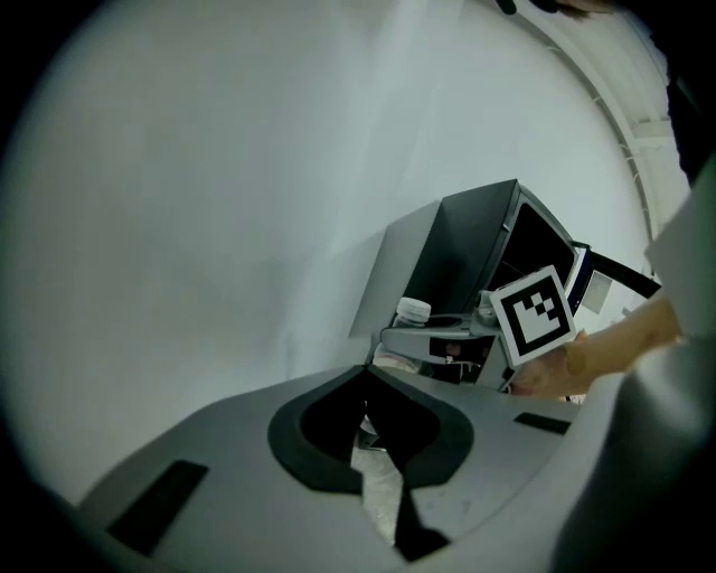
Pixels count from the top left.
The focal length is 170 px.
what is distance between the spot at x=449, y=198 and the spot at x=422, y=198
In centimetres, please.
Answer:
Around 9.7 centimeters
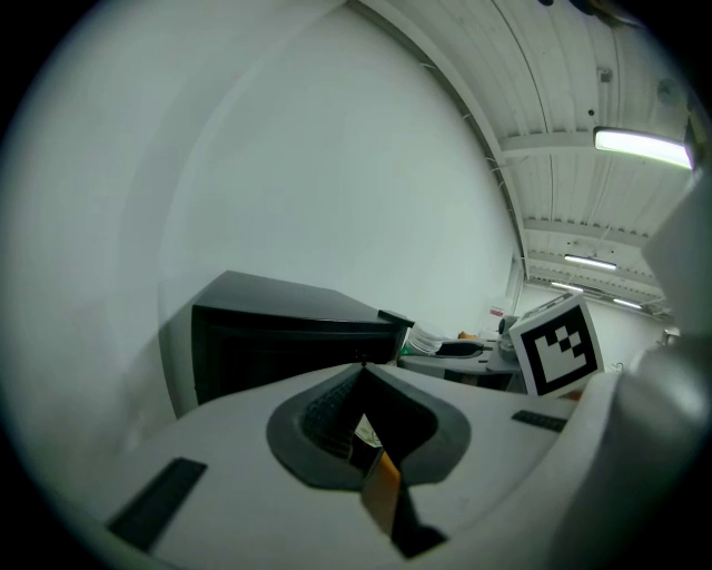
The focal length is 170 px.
what is distance between the spot at x=378, y=165 and the spot at x=338, y=242
In centimetres, please.
Answer:
Around 39.0 centimeters
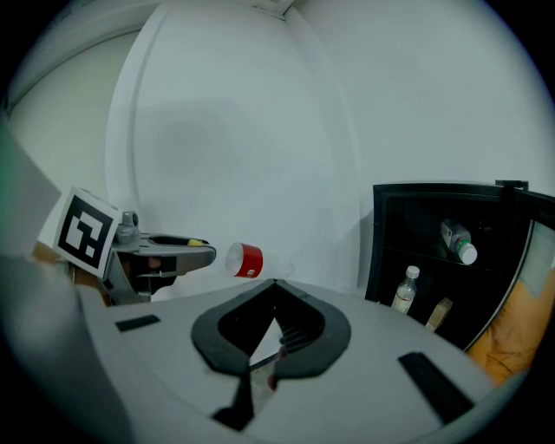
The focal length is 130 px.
what is distance between the spot at x=285, y=122 and the spot at x=200, y=237
In centimetres, please.
Answer:
Around 61.6 centimeters
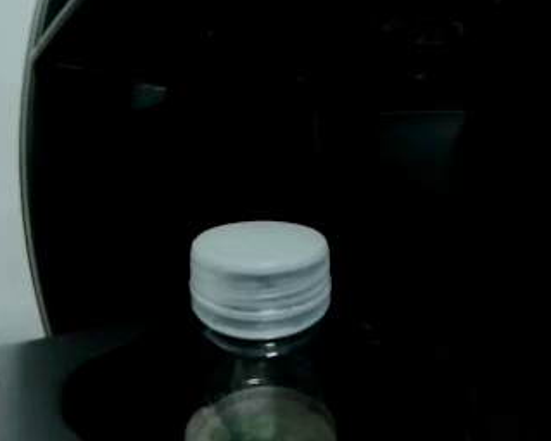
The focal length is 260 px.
what is distance between the spot at x=232, y=320 and the spot at x=221, y=287
In centimetres, please.
Answer:
Around 1.1 centimeters
